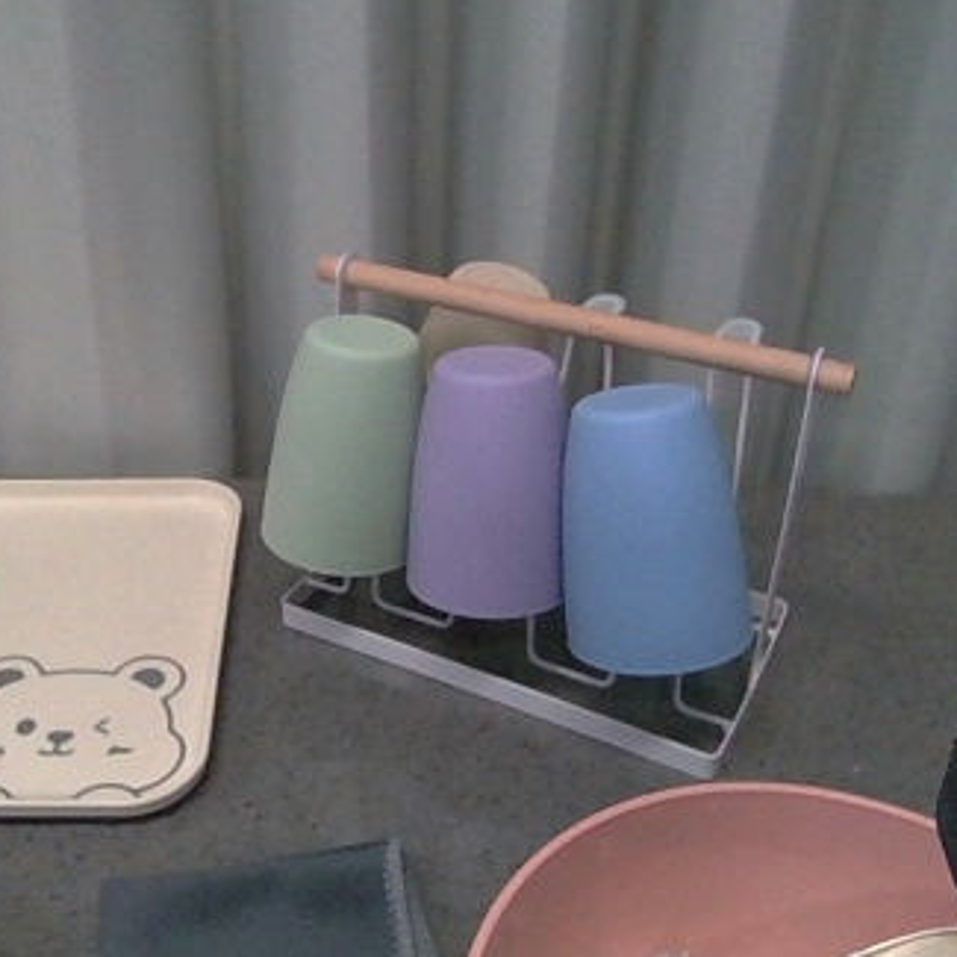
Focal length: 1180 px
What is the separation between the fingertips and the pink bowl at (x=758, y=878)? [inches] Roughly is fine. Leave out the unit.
13
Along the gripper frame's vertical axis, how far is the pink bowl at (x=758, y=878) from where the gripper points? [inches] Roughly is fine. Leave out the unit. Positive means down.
9
